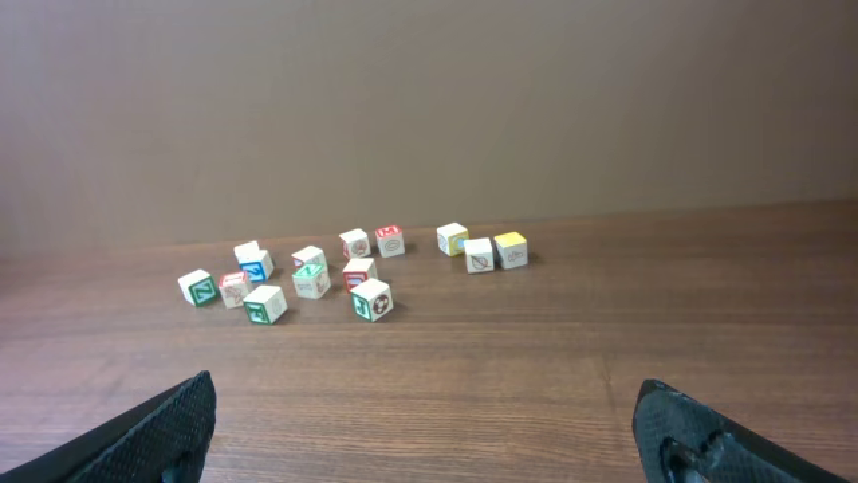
Q1. Is it accurate to tell a viewer of this photo that the red-faced cube @ (x=358, y=270) sits on the right side of the green-lettered cube @ (x=197, y=286)?
[A] no
[B] yes
A1. B

Q2. Would denying that the green-lettered cube @ (x=197, y=286) is to the left of the pale wooden cube @ (x=370, y=294) be a mistake?
[A] no
[B] yes
A2. B

